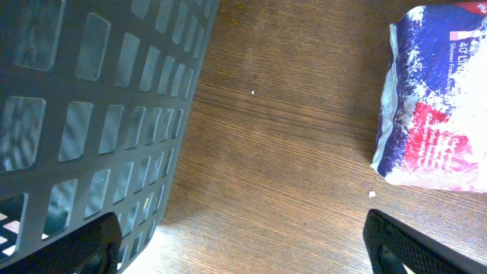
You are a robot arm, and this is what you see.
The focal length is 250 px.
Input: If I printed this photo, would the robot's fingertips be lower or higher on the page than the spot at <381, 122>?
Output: lower
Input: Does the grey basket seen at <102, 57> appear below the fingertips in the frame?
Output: no
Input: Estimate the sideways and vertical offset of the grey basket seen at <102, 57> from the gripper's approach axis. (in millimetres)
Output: left: 64 millimetres and up: 56 millimetres
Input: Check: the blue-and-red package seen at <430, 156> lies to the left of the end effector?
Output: no
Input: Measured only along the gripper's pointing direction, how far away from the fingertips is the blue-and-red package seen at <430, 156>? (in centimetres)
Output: roughly 7.9 centimetres
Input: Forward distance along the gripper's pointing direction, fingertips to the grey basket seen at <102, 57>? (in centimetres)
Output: roughly 4.5 centimetres
